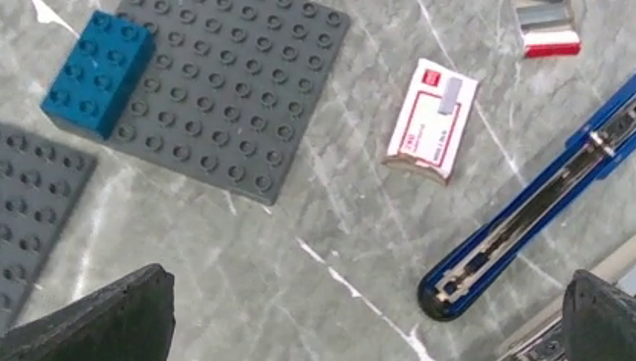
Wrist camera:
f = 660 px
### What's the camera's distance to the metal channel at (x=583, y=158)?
Looks like 36.3 centimetres.

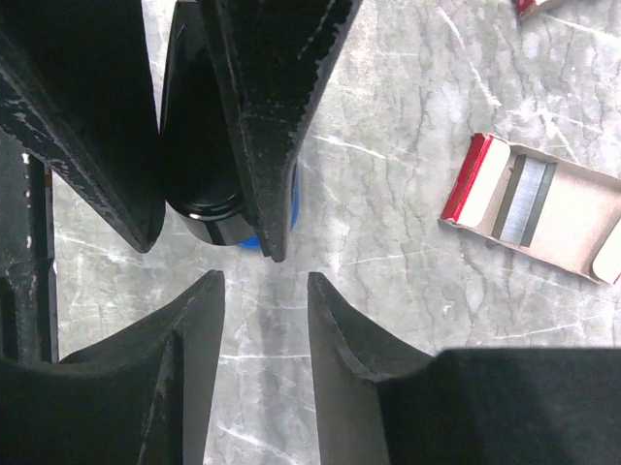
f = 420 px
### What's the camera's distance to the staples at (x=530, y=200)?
Looks like 17.3 centimetres.

